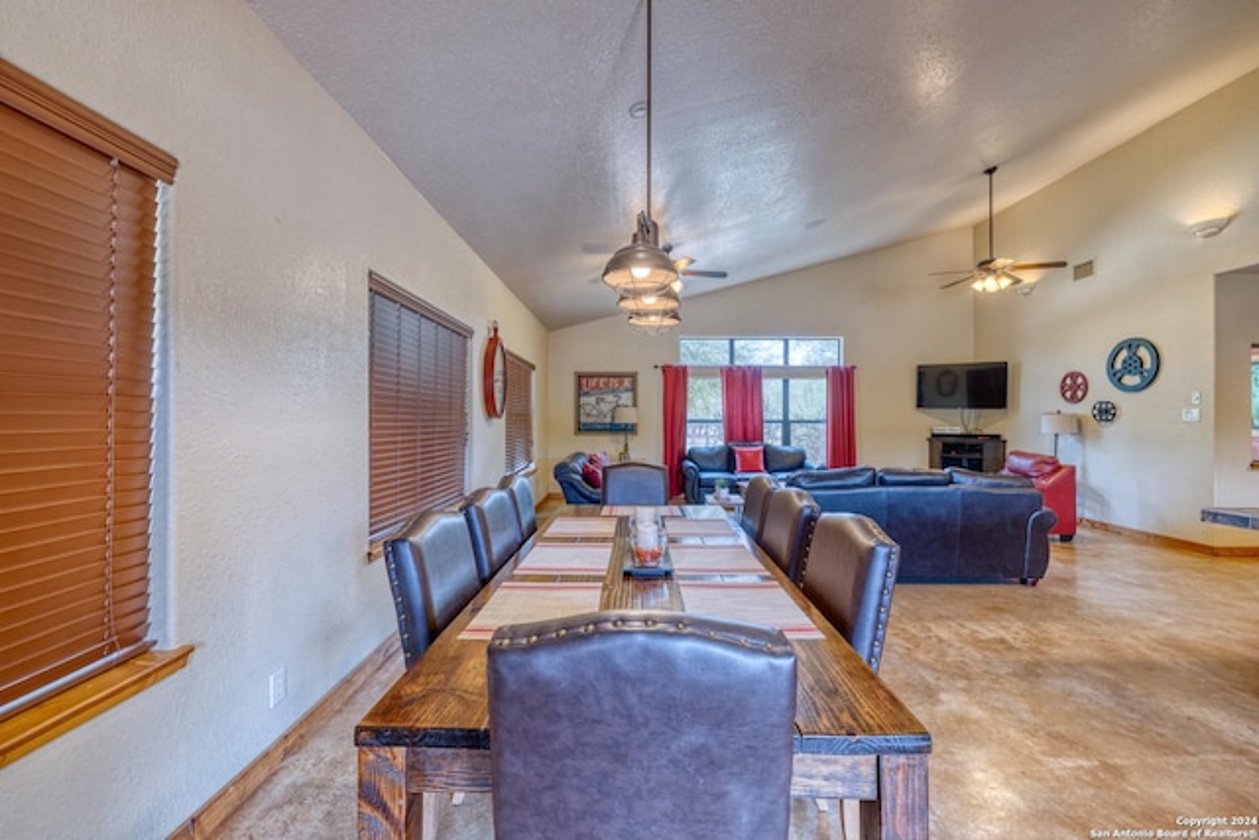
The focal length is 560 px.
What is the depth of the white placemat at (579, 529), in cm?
256.4
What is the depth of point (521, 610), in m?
1.521
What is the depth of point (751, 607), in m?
1.500
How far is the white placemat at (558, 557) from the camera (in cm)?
198.5
